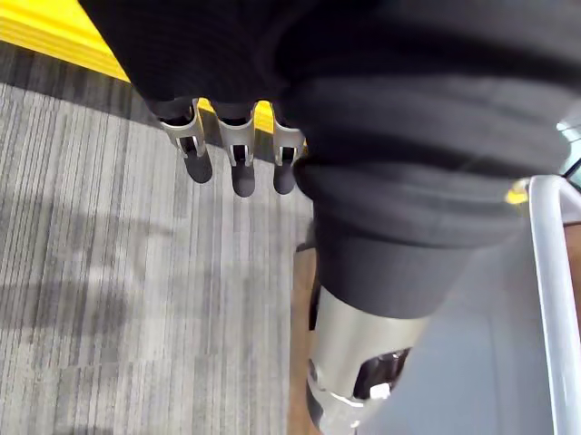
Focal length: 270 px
### What's the depth to the point at (529, 176)? Answer in mm. Just the number.
61

### What's the depth to the point at (359, 289)? Answer in mm. Just the number.
72

### What's the depth to the point at (142, 56)? Answer in mm. Just the number.
73

### What's the depth to the point at (361, 339)? Answer in mm. Just the number.
80

### What's the depth to the point at (6, 195)? Answer in mm. Just the number.
436

### What's the depth to the point at (138, 375)? Answer in mm. Just the number.
475

